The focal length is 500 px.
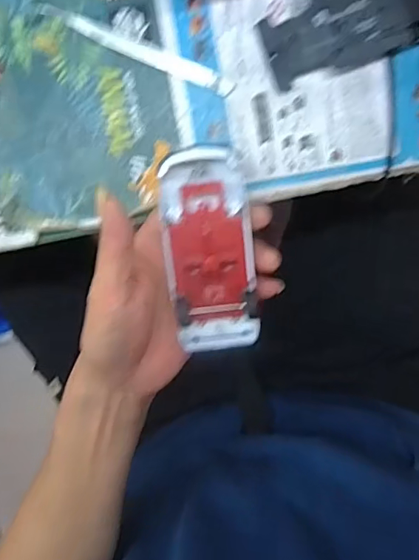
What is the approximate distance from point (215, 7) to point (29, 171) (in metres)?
0.17

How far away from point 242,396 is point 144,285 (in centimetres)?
22.4

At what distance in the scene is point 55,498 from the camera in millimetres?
362

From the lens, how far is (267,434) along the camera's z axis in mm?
470

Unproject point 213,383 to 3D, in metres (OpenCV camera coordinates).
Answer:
(0.004, 0.103, 0.504)

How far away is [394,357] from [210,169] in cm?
31.0

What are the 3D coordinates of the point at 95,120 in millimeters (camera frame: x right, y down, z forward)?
(-80, -112, 342)

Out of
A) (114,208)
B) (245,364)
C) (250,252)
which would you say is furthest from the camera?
(245,364)

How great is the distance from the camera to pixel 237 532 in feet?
1.21

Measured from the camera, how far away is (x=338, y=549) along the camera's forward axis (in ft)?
1.12

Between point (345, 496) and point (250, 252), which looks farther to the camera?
point (345, 496)

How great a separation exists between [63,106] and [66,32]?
0.05 meters

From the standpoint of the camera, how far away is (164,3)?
32.6 cm

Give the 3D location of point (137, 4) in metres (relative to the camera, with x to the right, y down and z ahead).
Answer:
(-0.049, -0.187, 0.328)

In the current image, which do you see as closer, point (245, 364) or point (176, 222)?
point (176, 222)

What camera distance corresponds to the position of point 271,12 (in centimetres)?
32.2

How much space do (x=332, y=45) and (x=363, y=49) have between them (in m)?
0.02

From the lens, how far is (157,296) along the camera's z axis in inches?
12.80

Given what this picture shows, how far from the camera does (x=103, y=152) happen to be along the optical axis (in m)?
0.35

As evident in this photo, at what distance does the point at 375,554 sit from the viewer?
332 mm

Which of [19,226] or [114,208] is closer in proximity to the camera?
[114,208]

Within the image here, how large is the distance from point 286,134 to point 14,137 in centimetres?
19.2

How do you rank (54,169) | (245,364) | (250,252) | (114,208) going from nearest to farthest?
(114,208) → (250,252) → (54,169) → (245,364)
